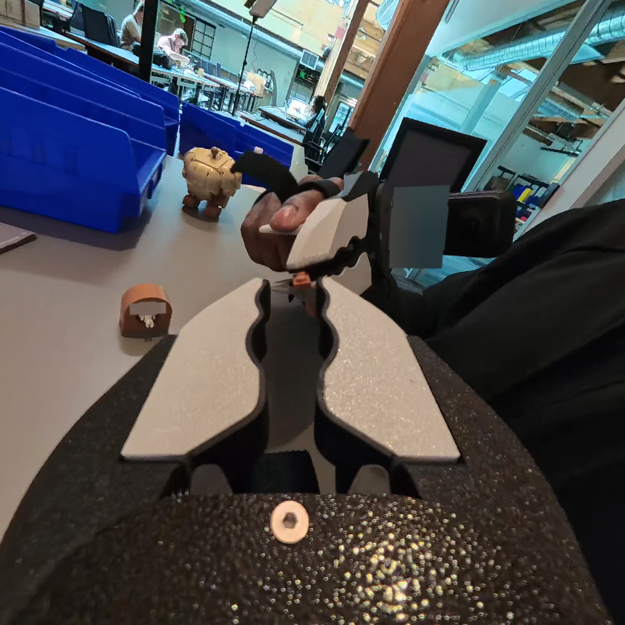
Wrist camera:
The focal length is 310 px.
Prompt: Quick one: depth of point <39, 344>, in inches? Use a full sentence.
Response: Point <39, 344> is at a depth of 7.2 inches.

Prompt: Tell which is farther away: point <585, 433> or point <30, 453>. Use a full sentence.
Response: Of point <585, 433> and point <30, 453>, the one farther from the camera is point <585, 433>.

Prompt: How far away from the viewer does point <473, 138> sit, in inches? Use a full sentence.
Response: Along the camera's viewing axis, point <473, 138> is 29.8 inches out.

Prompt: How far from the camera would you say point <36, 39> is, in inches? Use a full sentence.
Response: The distance from the camera to point <36, 39> comes out to 23.6 inches.

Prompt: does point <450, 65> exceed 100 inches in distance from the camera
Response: Yes

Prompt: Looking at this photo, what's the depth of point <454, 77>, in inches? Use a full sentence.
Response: Looking through the camera, point <454, 77> is about 179.0 inches away.

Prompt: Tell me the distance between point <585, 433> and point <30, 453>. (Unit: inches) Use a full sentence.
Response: The distance separating point <585, 433> and point <30, 453> is roughly 11.0 inches.

